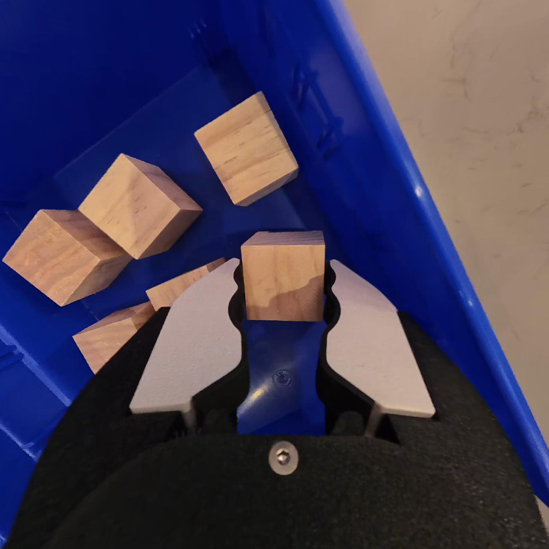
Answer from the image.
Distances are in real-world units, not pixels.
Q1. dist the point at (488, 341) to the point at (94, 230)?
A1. I'd say 20 cm.

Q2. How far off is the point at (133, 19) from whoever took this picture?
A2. That's 11 cm.

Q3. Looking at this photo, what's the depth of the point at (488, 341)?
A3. Roughly 8 cm.

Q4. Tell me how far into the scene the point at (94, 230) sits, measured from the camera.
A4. Depth: 16 cm.

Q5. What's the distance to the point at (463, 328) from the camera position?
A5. The point at (463, 328) sits about 9 cm away.

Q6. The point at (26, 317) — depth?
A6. It's roughly 16 cm from the lens.

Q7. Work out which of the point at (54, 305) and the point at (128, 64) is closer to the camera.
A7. Looks like the point at (128, 64).

